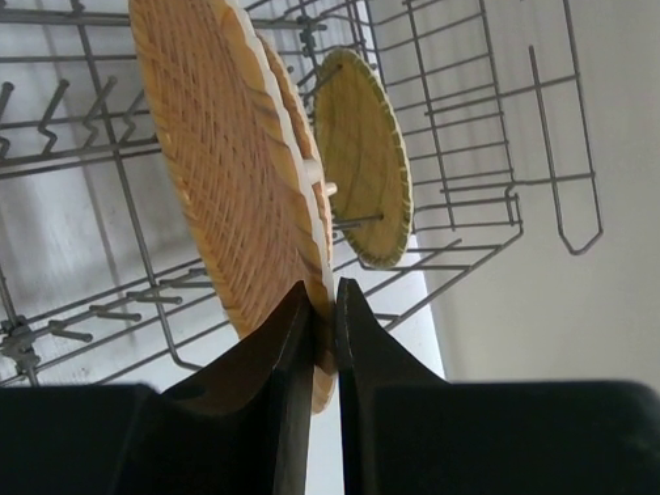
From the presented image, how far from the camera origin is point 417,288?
0.665m

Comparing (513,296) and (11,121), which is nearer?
(11,121)

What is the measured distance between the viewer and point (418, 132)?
1.892 feet

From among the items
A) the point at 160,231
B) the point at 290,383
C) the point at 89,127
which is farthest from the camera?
the point at 160,231

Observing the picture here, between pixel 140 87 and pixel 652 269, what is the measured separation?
51.1cm

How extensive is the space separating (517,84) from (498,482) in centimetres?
53.3

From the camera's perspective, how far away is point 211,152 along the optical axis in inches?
8.25

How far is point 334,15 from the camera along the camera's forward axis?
1.654 ft

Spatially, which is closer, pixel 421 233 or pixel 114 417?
pixel 114 417

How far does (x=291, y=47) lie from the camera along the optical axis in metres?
0.483

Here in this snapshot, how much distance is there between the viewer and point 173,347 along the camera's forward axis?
0.407 metres

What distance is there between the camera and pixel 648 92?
1.532ft

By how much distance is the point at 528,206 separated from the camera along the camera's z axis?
22.75 inches

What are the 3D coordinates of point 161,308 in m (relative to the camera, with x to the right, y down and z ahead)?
(-0.129, 0.046, 0.401)

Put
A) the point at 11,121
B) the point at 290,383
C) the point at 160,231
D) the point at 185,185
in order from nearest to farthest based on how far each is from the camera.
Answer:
1. the point at 290,383
2. the point at 185,185
3. the point at 11,121
4. the point at 160,231

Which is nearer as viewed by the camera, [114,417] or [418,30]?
[114,417]

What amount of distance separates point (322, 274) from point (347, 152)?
1.045 ft

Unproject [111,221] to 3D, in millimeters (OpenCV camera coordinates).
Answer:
(-161, -19, 385)

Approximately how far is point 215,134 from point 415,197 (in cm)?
43.8

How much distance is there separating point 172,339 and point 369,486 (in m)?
0.398

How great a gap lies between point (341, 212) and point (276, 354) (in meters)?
0.385

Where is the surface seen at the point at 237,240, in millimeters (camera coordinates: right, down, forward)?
(-39, -3, 219)

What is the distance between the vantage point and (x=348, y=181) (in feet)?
1.453
